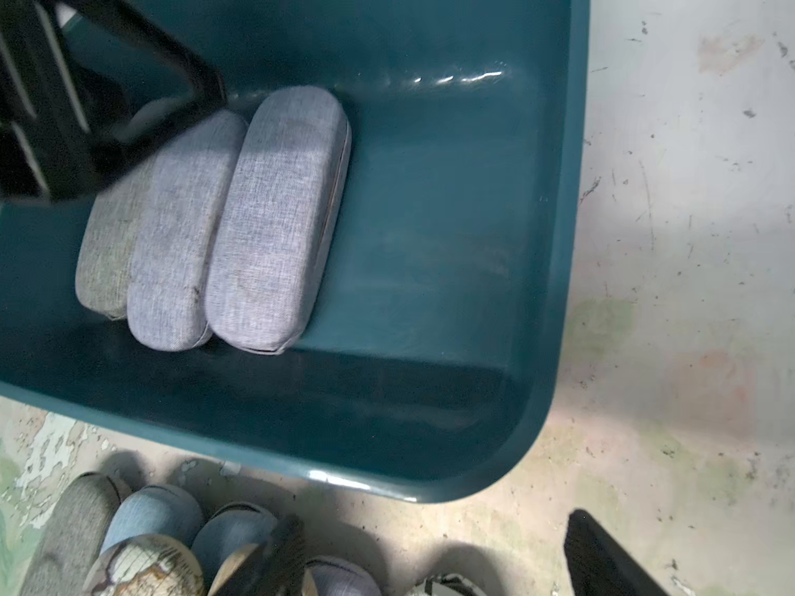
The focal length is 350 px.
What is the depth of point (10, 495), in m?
0.291
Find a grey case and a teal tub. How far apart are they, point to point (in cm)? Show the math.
Grey case: at (280, 214), depth ≈ 21.0 cm
Teal tub: at (402, 407), depth ≈ 20.7 cm
Difference across the image ≈ 12.8 cm
Depth difference = 21.0 - 20.7 = 0.3 cm
Straight-line distance = √(difference across the image² + depth difference²) = √(12.8² + 0.3²) = 12.8 cm
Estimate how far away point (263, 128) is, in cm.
22.5
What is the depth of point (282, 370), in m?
0.235
